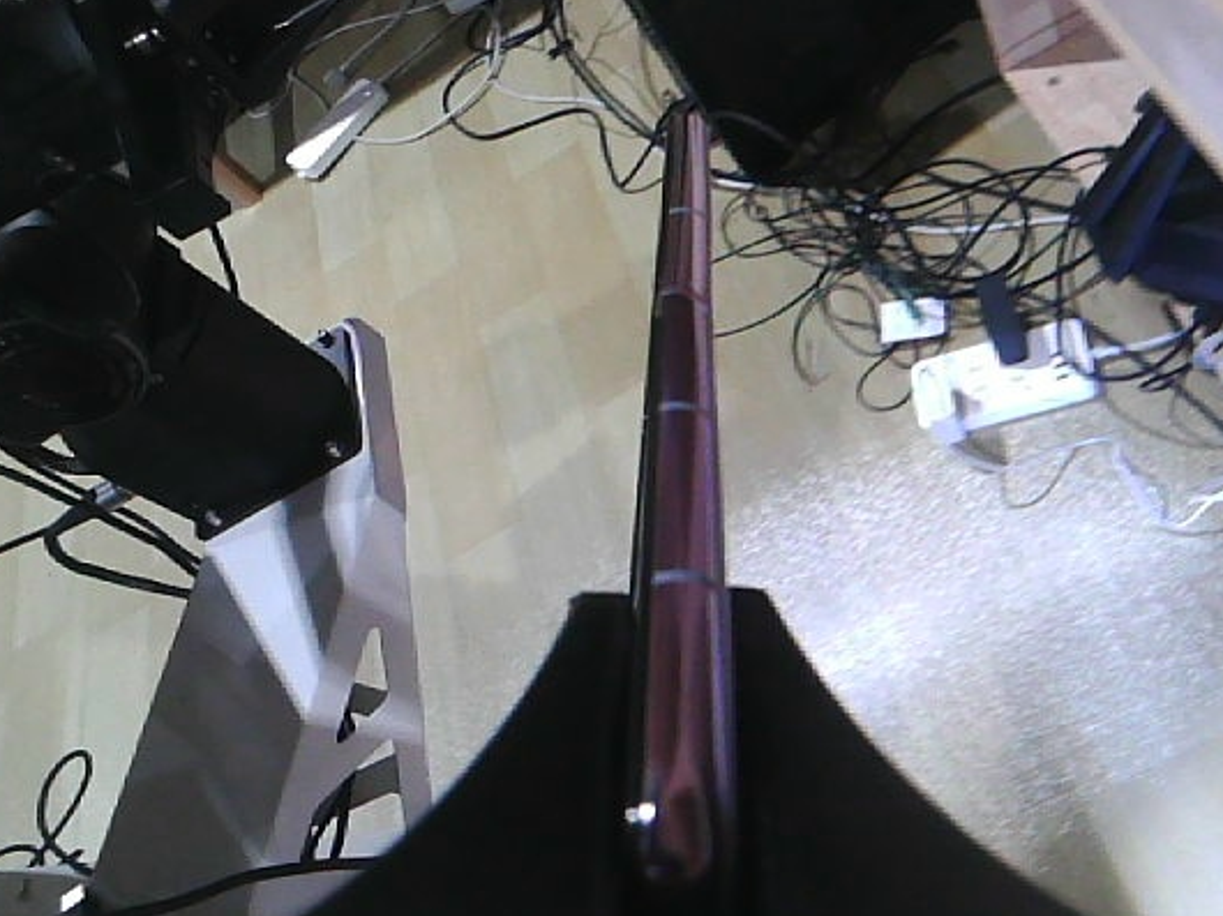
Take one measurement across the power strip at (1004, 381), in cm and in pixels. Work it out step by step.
Physical size ≈ 19.0 cm
Edges: (914, 408), (1091, 355)
Size in the image = √((1091 - 914)² + (408 - 355)²) = 185 px
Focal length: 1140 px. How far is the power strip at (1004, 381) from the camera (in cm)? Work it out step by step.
Distance = focal length · physical size / size in the image = 1140 · 19.0 / 185 = 117.1 cm
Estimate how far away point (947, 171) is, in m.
1.433
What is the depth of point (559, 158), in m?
1.728
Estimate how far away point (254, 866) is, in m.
0.456
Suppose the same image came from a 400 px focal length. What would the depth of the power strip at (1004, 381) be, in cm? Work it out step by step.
Distance = focal length · physical size / size in the image = 400 · 19.0 / 185 = 41.1 cm
